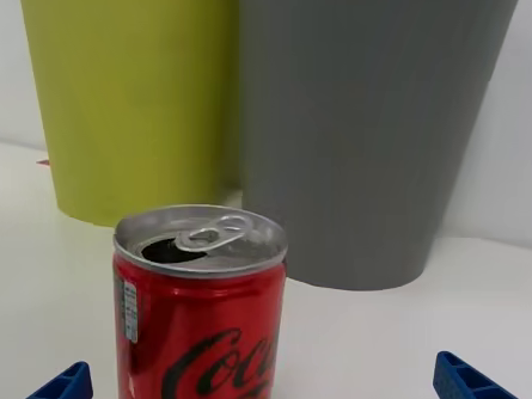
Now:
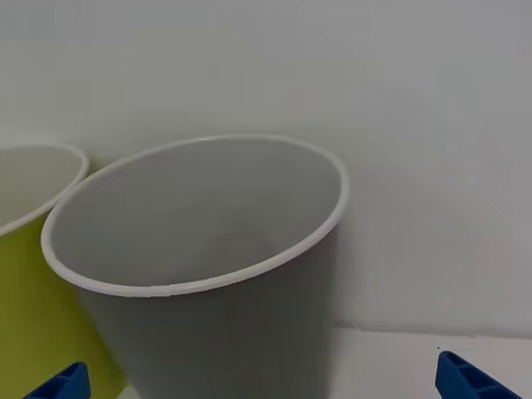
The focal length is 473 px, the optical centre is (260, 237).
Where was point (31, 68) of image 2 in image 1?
out of view
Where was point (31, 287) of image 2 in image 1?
[182, 17]
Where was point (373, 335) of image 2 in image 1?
[473, 240]
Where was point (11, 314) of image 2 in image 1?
[154, 37]
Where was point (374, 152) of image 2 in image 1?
out of view
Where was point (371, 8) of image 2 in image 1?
out of view
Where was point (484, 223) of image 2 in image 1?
out of view
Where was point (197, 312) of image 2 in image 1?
out of view
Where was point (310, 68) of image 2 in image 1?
out of view
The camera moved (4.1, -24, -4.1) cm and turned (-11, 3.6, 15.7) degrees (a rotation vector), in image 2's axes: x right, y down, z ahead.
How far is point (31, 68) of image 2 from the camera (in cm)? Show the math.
Same point in image 1: out of view, so can't triangulate
Depth: about 40.1 cm
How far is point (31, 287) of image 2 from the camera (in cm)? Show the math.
Same point in image 1: (182, 17)
Lens distortion: small
With the camera's turn undone = (182, 17) rotated by (11, -3.6, -15.7) degrees = (63, -71)
Parallax in y = -71 - 287 = -358 px
Pixels from centre = -71 - 237 = -308 px
Depth = (focal length * move down - pixels from centre * move ahead) / parallax = (473 * (-24) - (-308) * (-4.1)) / (-358) = (-11352 - 1262.8) / (-358) = -12614.8 / (-358) = 35.2 cm
